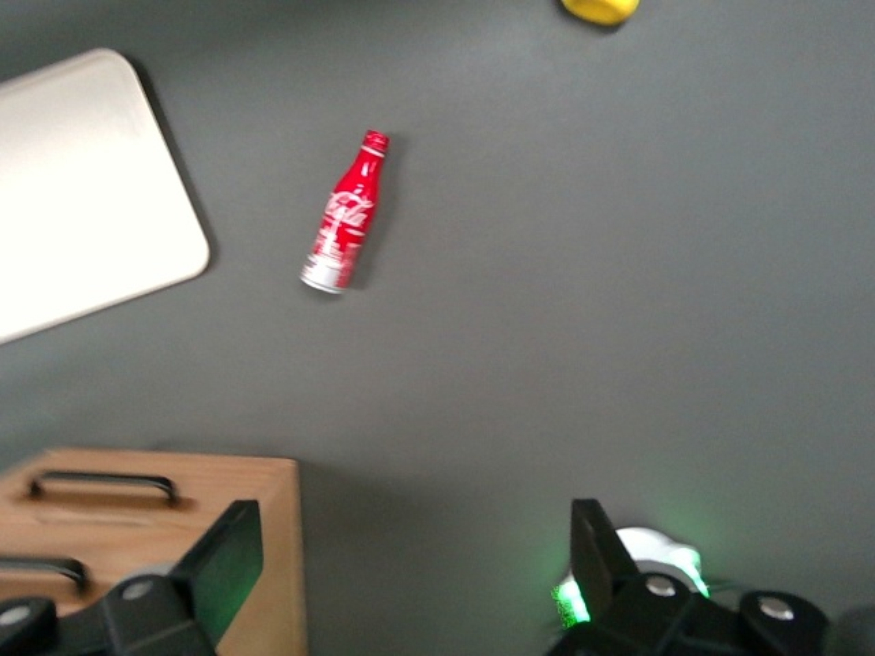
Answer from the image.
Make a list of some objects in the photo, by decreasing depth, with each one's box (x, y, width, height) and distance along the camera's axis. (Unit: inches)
1. white tray: [0, 49, 209, 294], 25.2 in
2. red coca-cola bottle: [301, 130, 89, 164], 22.8 in
3. wooden drawer box: [0, 450, 306, 206], 20.5 in

